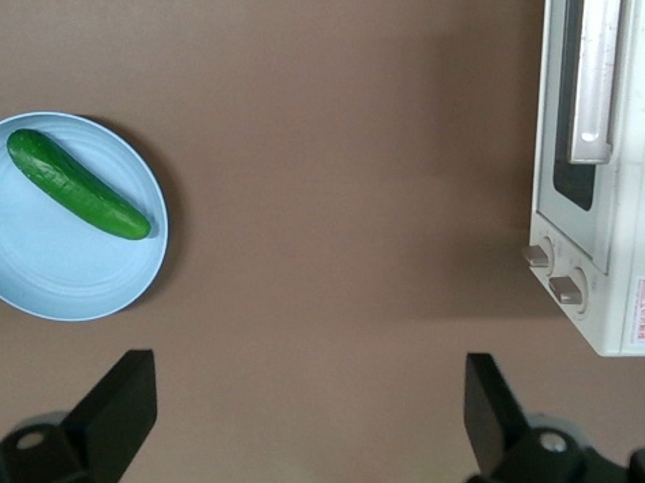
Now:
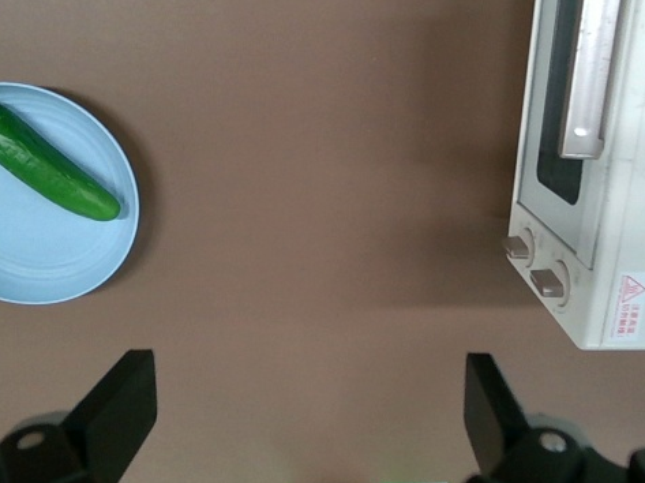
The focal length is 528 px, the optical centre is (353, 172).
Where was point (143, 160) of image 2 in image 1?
[172, 181]
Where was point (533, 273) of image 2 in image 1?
[552, 281]
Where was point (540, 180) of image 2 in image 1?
[557, 189]
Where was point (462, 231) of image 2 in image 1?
[484, 242]
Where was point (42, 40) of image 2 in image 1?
[77, 71]
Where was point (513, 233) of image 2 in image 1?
[533, 243]
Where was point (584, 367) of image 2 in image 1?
[616, 380]
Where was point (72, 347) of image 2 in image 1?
[108, 363]
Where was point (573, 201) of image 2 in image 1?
[587, 207]
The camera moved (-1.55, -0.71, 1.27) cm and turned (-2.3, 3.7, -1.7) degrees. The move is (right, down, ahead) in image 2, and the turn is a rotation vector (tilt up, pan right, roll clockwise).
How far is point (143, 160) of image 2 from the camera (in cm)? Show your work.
In image 1: (172, 181)
Lens distortion: small
Without the rotation = (172, 181) rotated by (2.3, -3.7, 1.7) degrees = (133, 154)
Disparity in x = 133 - 143 = -10 px
Pixels from centre = 133 - 353 = -220 px
Depth = (focal length × move right - pixels from centre × move ahead) / disparity = (528 × (-1.55) - (-220) × 1.27) / (-10) = (-818.4 - (-279.4)) / (-10) = -539 / (-10) = 53.9 cm
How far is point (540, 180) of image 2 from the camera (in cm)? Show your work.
In image 1: (557, 189)
Lens distortion: small
Without the rotation = (557, 189) rotated by (2.3, -3.7, 1.7) degrees = (518, 173)
Disparity in x = 518 - 540 = -22 px
Pixels from centre = 518 - 353 = 165 px
Depth = (focal length × move right - pixels from centre × move ahead) / disparity = (528 × (-1.55) - 165 × 1.27) / (-22) = (-818.4 - 209.55) / (-22) = -1027.95 / (-22) = 46.7 cm
